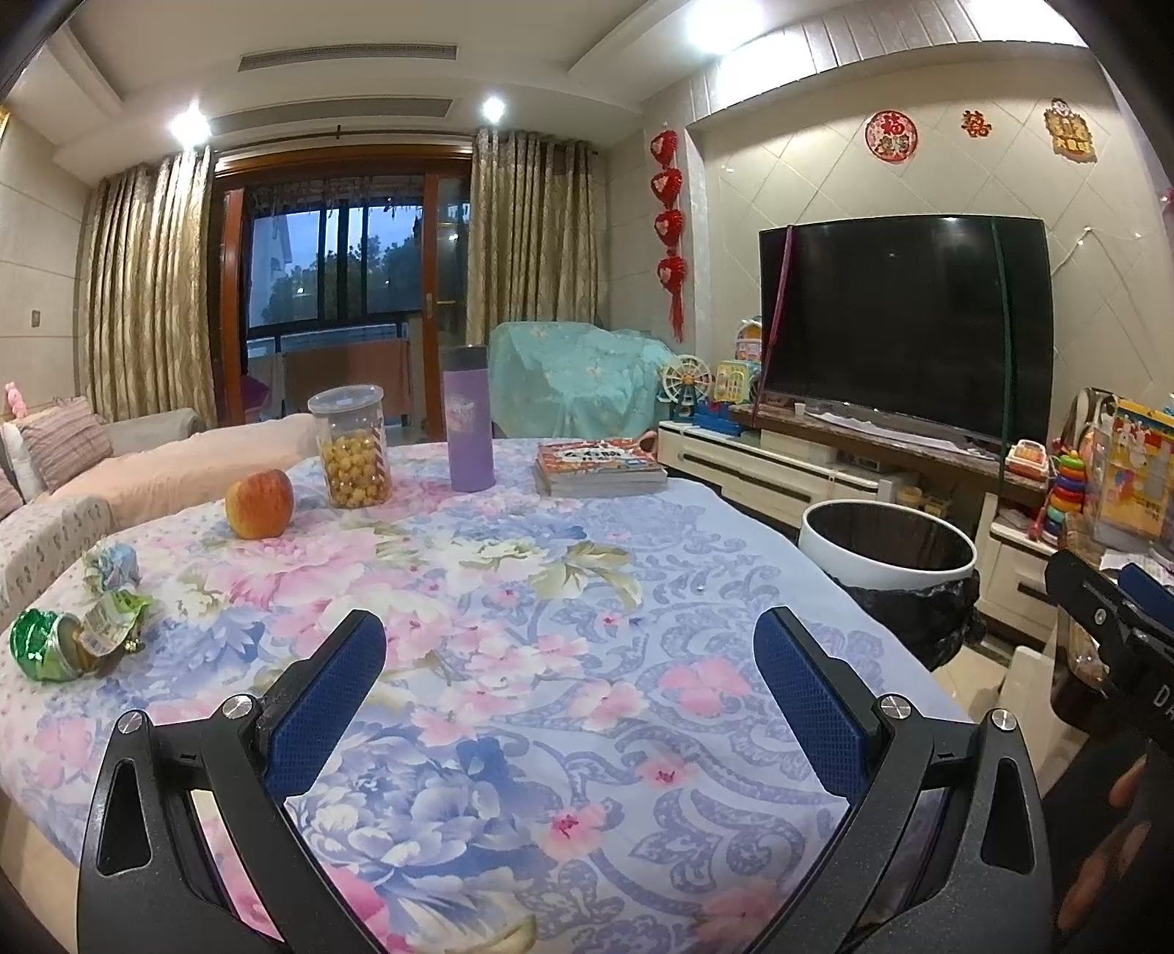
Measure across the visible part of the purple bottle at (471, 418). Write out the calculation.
Physical size ≈ 5.9 cm
Edges: (445, 420), (490, 418)
Size in pixels = √((490 − 445)² + (420 − 418)²) = 45 px
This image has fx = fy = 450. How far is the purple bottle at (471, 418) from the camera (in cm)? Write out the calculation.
Depth = focal length × physical size / size in pixels = 450 × 5.9 / 45 = 59.0 cm
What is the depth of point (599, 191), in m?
2.70
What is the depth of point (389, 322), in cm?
368.7
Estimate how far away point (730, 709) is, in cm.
21.7
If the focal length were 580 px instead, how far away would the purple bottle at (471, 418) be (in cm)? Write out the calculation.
Depth = focal length × physical size / size in pixels = 580 × 5.9 / 45 = 76.0 cm
